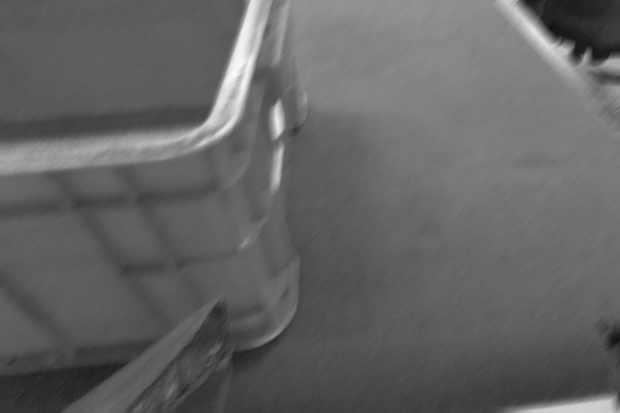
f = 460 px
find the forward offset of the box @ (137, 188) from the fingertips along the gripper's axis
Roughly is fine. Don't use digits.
One hundred one millimetres.

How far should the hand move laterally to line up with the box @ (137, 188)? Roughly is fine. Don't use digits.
Left one hundred fifteen millimetres.

